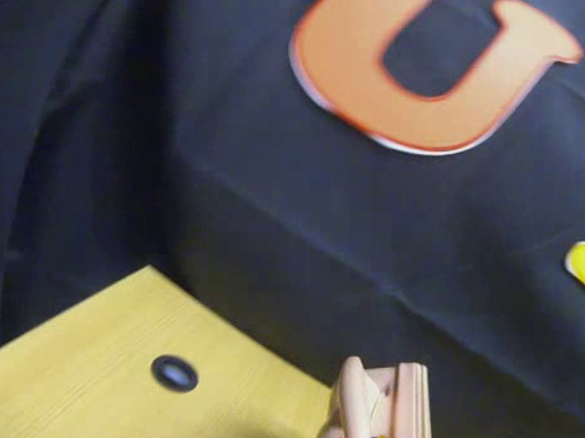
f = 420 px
> How much distance separates the camera from the surface at (x=560, y=380)?
Options: 226 millimeters | 391 millimeters | 677 millimeters | 1171 millimeters
391 millimeters
> Compare the surface at (x=51, y=273) with the surface at (x=309, y=168): which one is closer to the camera?
Options: the surface at (x=309, y=168) | the surface at (x=51, y=273)
the surface at (x=309, y=168)
> The surface at (x=440, y=28) — depth?
Options: 1343 millimeters | 367 millimeters | 565 millimeters | 871 millimeters
367 millimeters
> Find the distance between the surface at (x=108, y=68) and the camera.
Options: 425 millimeters | 222 millimeters
425 millimeters
> Need depth of the surface at (x=389, y=283) from the camera.
Options: 241 millimeters | 436 millimeters | 787 millimeters
436 millimeters
> Is it more than 200 millimeters from the camera to the surface at (x=496, y=145)?
Options: Yes | No
Yes
